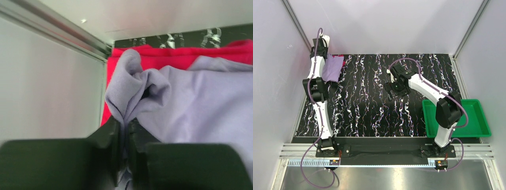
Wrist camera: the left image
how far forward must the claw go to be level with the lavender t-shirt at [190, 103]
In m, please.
Approx. 0.041 m.

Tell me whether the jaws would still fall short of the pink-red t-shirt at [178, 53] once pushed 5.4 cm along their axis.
yes

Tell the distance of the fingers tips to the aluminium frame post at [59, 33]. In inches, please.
It's 6.8 in.

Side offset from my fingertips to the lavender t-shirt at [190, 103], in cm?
Something like 8.3 cm right.

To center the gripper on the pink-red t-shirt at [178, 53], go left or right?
From what I can see, right.

